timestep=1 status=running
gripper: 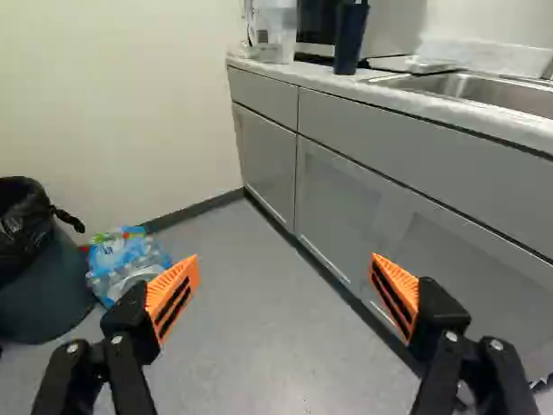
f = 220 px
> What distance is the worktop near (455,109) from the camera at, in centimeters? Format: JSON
{"result_cm": 40.5}
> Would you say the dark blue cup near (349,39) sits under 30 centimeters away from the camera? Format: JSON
{"result": false}
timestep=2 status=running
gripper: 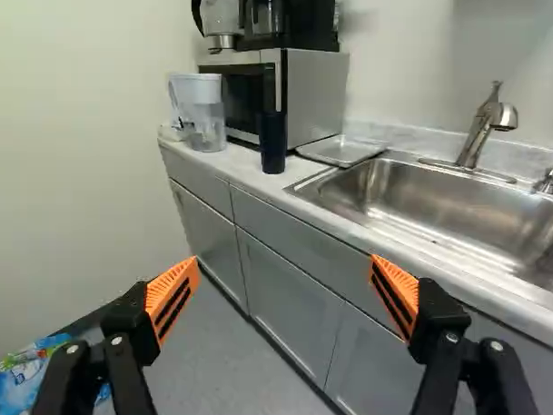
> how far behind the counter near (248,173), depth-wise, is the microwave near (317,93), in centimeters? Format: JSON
{"result_cm": 10.0}
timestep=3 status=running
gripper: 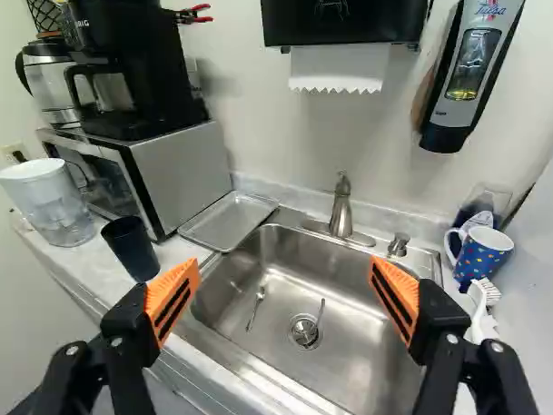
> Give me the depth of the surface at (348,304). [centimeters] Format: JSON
{"result_cm": 73.0}
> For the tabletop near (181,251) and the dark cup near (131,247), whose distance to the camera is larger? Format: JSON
{"result": "tabletop"}
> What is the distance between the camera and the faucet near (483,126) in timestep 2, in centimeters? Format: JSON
{"result_cm": 54.6}
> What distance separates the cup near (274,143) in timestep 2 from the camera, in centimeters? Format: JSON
{"result_cm": 60.3}
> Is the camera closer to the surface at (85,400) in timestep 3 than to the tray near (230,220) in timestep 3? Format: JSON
{"result": true}
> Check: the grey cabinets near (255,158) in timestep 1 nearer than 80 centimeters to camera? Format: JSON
{"result": false}
